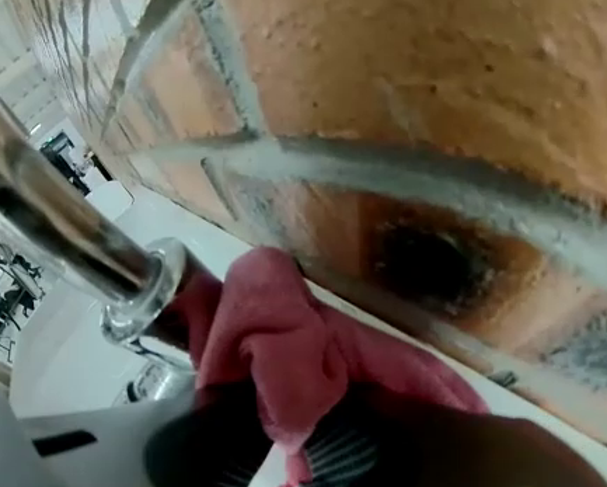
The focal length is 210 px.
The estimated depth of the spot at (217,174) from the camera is 0.108 m.
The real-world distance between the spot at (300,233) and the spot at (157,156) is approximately 0.157 m.
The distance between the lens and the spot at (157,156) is 0.160 m.
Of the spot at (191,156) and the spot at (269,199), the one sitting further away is the spot at (191,156).
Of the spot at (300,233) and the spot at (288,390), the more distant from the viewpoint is the spot at (300,233).
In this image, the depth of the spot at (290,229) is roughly 0.108 m.
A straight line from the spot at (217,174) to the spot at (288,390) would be 0.110 m long.
